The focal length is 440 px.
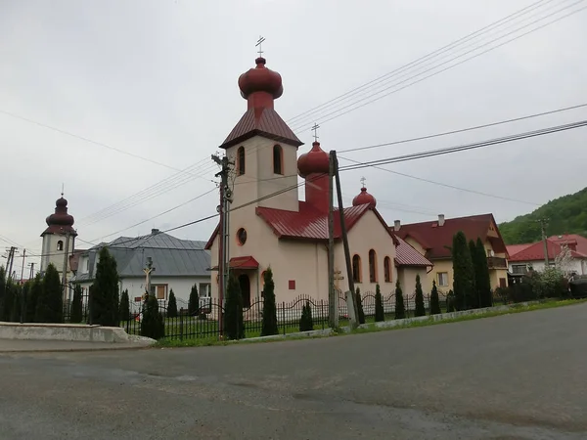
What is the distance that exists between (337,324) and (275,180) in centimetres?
1067

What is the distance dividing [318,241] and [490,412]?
1818 cm

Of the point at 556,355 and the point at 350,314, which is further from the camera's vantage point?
the point at 350,314

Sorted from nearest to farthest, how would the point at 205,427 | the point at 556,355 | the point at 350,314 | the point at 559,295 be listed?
the point at 205,427 < the point at 556,355 < the point at 350,314 < the point at 559,295

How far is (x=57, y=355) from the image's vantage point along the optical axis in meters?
11.9

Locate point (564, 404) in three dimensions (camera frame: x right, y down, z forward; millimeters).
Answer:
(3476, 2361, 5637)

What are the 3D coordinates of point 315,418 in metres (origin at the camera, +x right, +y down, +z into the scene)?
(0.26, 2.36, 5.24)

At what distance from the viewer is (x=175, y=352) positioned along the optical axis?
40.1 feet

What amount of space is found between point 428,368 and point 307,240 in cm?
1491

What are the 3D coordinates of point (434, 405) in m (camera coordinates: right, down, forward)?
(1.84, 2.41, 5.73)

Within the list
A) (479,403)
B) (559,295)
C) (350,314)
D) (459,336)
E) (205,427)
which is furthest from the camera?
(559,295)

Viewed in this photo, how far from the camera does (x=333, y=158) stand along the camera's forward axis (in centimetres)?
1681

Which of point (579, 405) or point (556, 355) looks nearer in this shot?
point (579, 405)

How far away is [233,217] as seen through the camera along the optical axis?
25250 mm

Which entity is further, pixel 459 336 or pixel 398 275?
pixel 398 275

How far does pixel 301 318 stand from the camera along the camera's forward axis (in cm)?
1638

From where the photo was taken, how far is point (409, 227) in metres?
45.0

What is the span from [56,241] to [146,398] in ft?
143

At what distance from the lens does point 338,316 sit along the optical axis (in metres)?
17.4

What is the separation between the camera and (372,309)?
78.7ft

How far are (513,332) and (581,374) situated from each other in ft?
21.5

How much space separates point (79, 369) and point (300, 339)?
24.3 feet

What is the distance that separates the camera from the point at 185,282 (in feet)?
112
